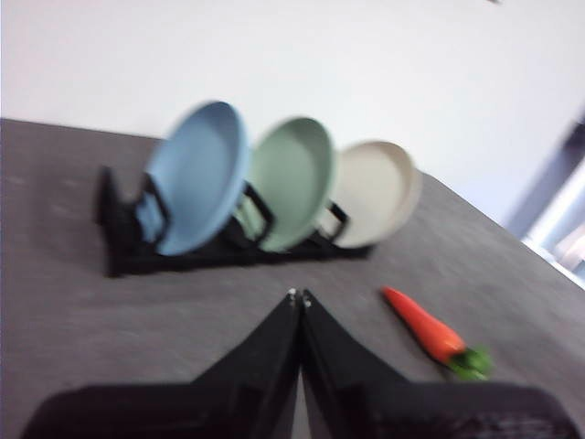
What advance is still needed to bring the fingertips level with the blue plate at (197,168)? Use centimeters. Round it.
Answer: 41
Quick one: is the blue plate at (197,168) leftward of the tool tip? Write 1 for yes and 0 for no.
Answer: 1
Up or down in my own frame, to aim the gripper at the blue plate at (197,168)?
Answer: down
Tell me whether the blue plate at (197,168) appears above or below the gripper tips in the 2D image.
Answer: above
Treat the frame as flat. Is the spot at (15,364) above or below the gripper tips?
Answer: below
